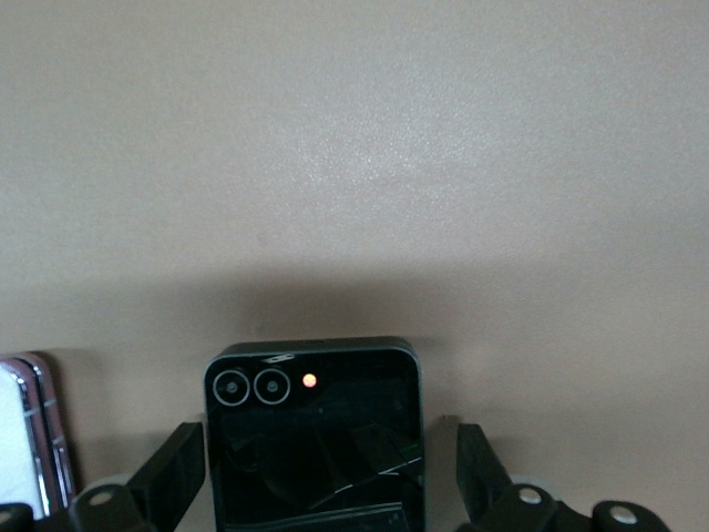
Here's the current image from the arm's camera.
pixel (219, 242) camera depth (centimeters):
14.7
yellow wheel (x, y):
not visible
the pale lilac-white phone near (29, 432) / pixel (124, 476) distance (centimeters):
3.3
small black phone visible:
yes
